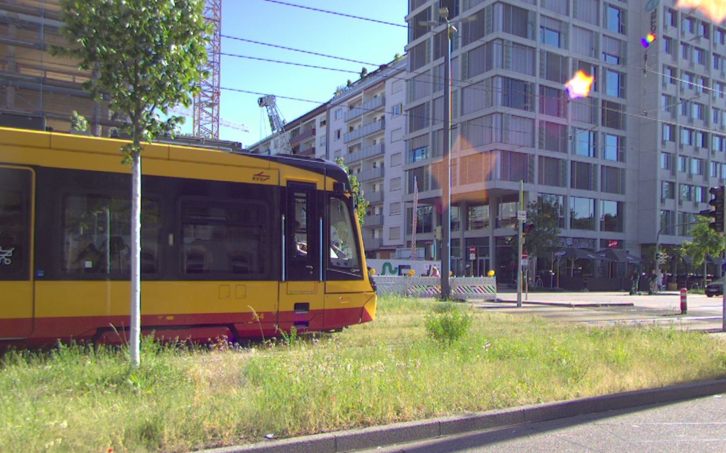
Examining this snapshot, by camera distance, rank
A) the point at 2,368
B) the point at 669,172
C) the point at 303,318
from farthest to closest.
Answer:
the point at 669,172 > the point at 303,318 > the point at 2,368

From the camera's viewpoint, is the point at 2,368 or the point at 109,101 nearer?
the point at 109,101

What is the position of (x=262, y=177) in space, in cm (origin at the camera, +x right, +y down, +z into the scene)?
(-173, -80, 1022)

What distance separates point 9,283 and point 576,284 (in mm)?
44844

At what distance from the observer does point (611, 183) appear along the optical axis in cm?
5834

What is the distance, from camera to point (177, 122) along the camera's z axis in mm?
7195

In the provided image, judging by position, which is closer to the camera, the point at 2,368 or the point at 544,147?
the point at 2,368

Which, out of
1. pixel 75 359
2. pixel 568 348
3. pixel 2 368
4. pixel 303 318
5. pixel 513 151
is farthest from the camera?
pixel 513 151

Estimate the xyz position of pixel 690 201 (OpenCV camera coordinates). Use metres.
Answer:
(34.42, -2.47, 61.36)

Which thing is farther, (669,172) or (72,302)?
(669,172)

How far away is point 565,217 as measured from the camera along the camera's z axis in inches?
2148

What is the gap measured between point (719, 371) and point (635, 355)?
3.50ft

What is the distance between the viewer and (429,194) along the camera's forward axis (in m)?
59.5

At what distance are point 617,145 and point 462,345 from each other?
56.2m

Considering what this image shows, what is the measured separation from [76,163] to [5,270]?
177 cm

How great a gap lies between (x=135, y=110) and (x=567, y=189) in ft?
173

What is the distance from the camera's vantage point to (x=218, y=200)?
9.81 meters

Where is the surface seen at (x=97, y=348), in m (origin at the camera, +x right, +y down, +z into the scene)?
(-3.57, 1.58, 7.86)

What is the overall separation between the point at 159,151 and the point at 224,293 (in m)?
2.40

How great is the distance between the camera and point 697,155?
205 feet

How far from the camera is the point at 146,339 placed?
27.9 ft

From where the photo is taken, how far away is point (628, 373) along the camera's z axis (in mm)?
6972

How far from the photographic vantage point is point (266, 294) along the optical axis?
10123 millimetres
